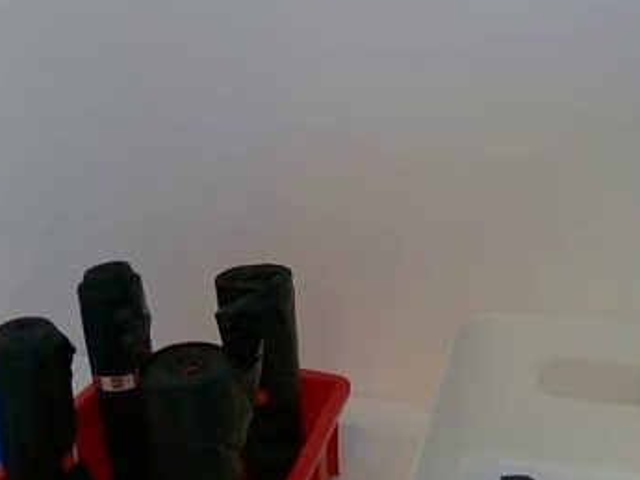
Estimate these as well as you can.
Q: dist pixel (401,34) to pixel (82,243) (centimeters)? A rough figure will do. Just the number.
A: 34
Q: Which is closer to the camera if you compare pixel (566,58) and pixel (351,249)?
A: pixel (566,58)
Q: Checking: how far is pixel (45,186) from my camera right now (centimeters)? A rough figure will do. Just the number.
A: 65
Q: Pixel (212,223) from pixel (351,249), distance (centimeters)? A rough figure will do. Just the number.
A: 12
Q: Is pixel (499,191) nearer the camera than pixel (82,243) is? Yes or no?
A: Yes.
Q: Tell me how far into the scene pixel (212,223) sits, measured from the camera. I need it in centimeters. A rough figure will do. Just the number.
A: 62
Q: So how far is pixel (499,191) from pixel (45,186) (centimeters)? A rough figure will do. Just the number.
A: 39
